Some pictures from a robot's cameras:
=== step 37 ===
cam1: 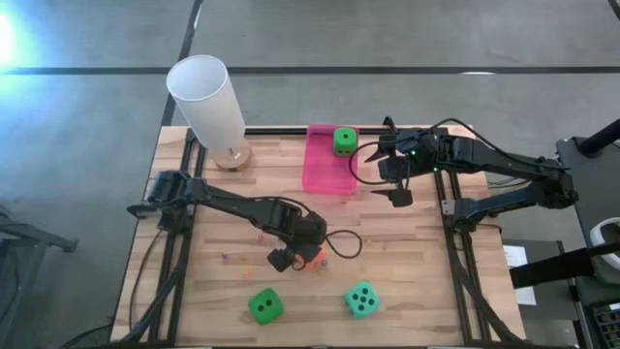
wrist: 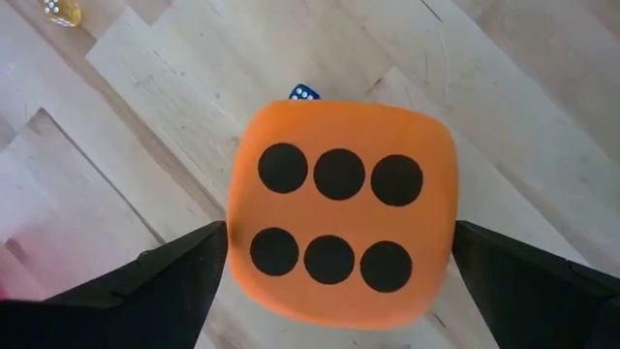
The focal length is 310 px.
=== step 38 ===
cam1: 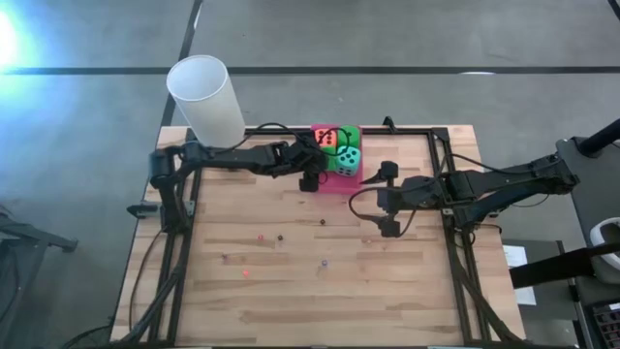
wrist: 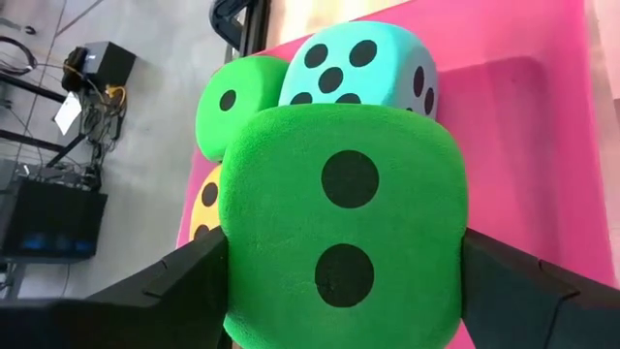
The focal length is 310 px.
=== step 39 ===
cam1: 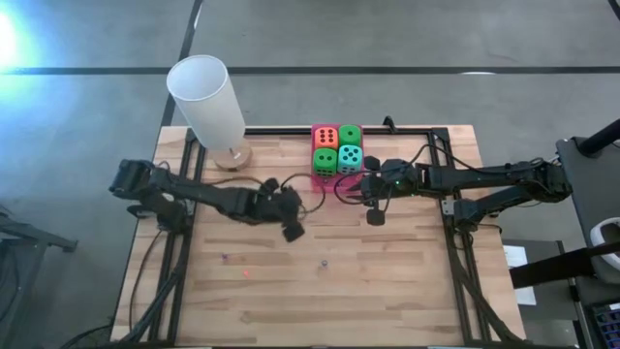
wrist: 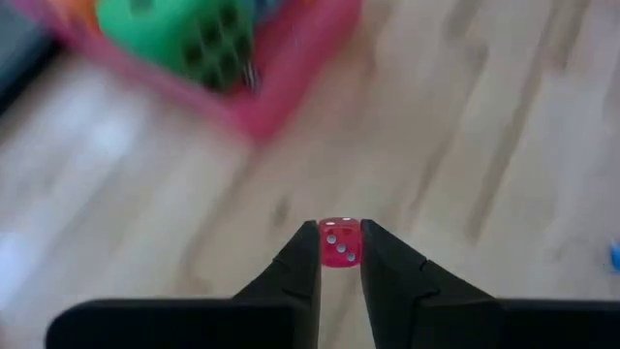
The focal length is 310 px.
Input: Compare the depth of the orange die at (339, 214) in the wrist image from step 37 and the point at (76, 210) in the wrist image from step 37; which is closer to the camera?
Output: The orange die at (339, 214) in the wrist image from step 37.
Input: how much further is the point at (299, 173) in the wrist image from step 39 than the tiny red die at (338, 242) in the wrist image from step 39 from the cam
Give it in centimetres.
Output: 13.9 cm.
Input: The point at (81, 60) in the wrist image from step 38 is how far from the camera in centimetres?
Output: 279.6 cm.
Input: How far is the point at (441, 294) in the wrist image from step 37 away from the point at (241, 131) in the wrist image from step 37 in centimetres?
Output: 15.1 cm.
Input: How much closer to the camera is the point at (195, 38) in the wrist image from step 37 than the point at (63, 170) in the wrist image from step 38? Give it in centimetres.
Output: 217.8 cm.
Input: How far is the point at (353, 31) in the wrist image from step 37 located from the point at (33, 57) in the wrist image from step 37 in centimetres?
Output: 20.6 cm.
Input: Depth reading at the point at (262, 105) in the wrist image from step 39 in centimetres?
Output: 25.8 cm.
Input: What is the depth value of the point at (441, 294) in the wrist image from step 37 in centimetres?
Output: 18.0 cm.
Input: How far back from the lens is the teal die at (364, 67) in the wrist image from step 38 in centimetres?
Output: 17.3 cm.
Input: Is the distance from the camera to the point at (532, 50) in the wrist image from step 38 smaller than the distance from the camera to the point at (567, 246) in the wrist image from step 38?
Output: Nope.
